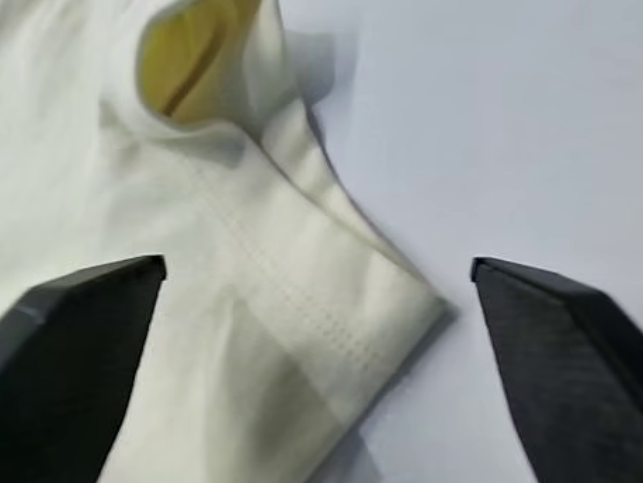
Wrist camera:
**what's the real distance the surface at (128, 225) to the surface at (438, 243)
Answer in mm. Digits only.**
99

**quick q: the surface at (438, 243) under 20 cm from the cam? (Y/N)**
Y

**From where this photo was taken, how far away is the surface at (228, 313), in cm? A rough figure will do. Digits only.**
12

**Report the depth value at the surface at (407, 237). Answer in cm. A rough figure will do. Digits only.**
11

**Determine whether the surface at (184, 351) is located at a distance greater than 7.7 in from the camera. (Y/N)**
N

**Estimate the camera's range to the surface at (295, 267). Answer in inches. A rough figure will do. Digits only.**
5

